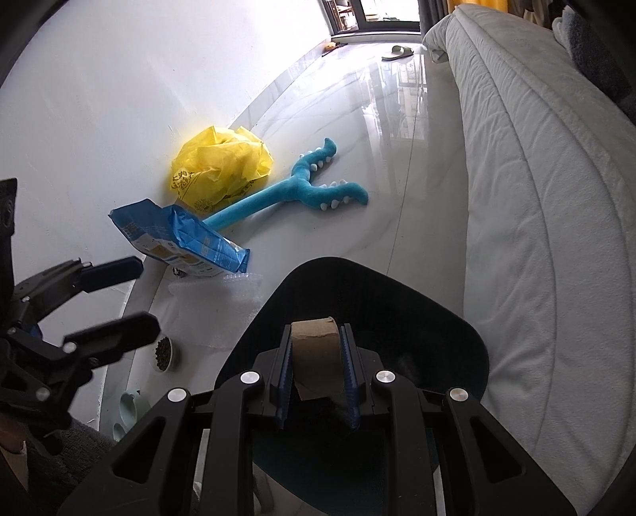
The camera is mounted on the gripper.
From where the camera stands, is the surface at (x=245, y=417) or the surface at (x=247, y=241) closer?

surface at (x=245, y=417)

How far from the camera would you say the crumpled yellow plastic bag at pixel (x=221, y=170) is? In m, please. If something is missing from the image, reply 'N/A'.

0.642

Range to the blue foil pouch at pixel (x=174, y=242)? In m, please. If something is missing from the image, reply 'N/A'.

0.398

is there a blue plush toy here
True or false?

true

